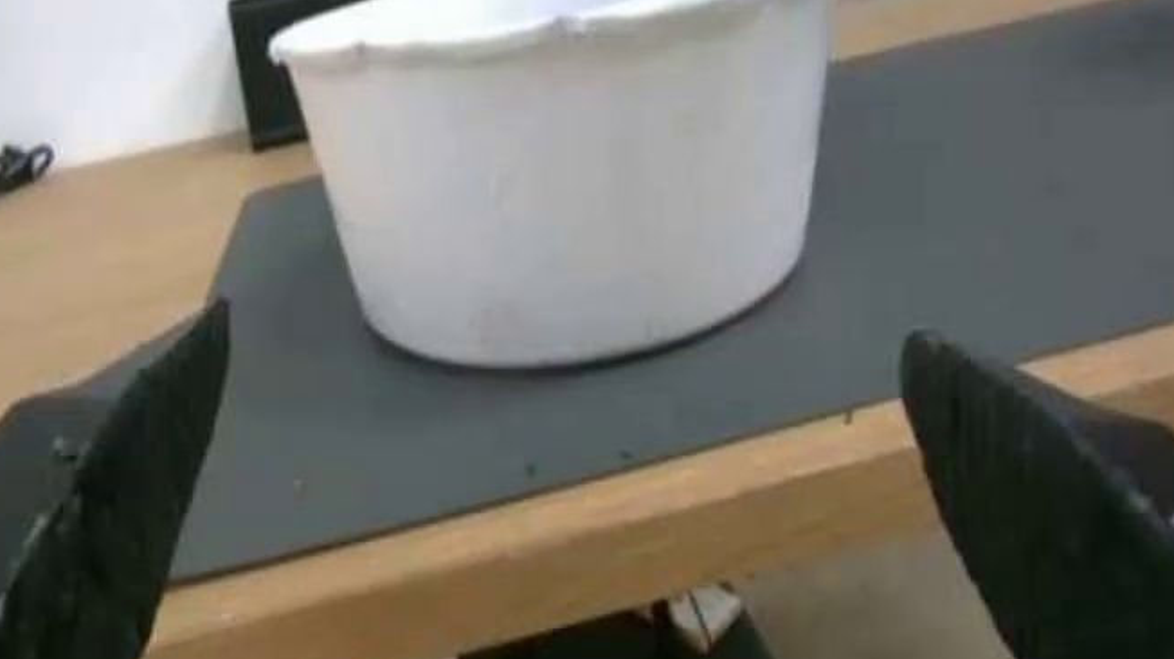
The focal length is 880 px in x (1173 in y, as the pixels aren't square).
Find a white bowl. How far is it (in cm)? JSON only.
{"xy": [564, 141], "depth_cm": 26.9}
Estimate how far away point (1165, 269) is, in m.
0.296
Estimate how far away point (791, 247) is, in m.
0.330
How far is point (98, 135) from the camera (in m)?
0.833
